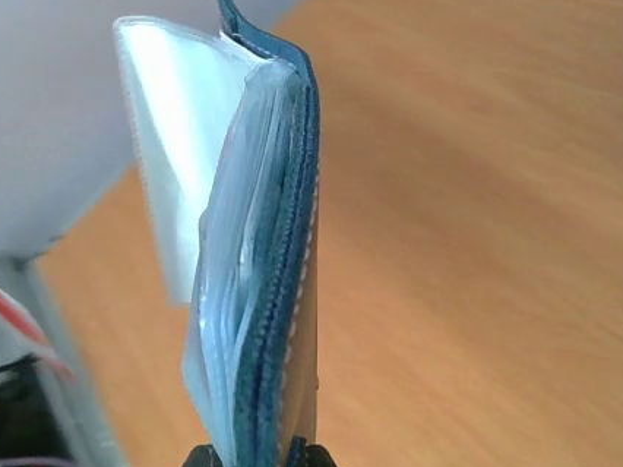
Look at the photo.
far object the surface at 448,413 vs the surface at 329,123 - the surface at 329,123
the surface at 448,413–the surface at 455,261 distance - 12.7 centimetres
camera range gap the surface at 455,261 over the surface at 622,432 - 10.8 centimetres
farther of the surface at 344,12 and the surface at 620,283 - the surface at 344,12
range to the surface at 497,337 - 44.4 centimetres
